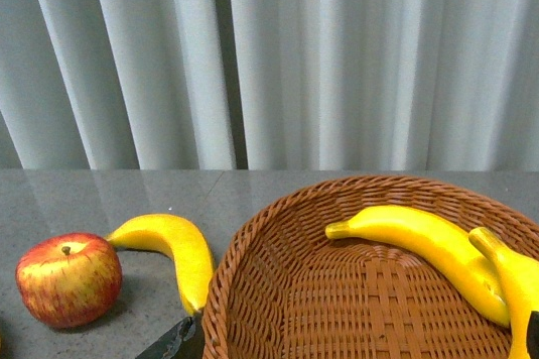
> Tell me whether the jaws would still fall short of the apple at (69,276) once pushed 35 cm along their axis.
No.
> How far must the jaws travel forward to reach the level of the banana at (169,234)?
Roughly 26.1 cm.
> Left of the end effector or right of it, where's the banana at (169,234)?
Left.
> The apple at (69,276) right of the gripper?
No.
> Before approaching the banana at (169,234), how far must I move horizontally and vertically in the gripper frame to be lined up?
15.7 cm to the left, 12.6 cm down.
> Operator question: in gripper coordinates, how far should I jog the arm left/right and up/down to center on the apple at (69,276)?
20.0 cm to the left, 11.0 cm down.
